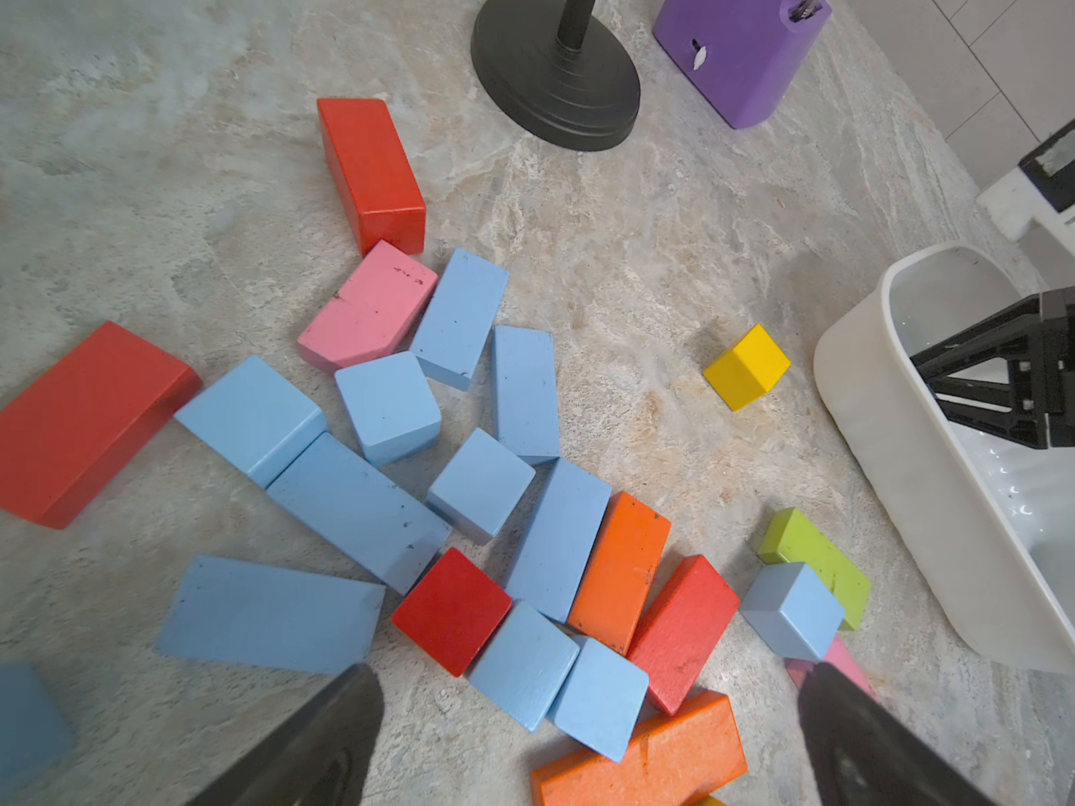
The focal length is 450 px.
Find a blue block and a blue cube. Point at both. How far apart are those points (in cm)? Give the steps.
Blue block: at (332, 491), depth ≈ 16.1 cm
Blue cube: at (480, 485), depth ≈ 16.6 cm
Difference in the image plane ≈ 5.1 cm
Depth difference = 16.6 − 16.1 = 0.5 cm
Total distance = √(difference in the image plane² + depth difference²) = √(5.1² + 0.5²) = 5.1 cm
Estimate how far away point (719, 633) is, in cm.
20.0
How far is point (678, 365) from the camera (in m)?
0.26
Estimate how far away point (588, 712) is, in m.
0.16
